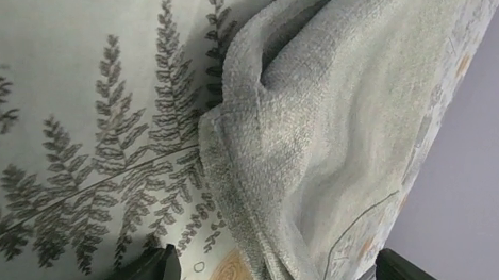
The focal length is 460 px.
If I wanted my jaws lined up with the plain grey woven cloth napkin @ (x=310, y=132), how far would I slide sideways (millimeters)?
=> Right: 12 millimeters
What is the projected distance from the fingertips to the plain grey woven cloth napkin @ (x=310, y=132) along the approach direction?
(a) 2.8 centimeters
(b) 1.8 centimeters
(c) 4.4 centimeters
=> (a) 2.8 centimeters
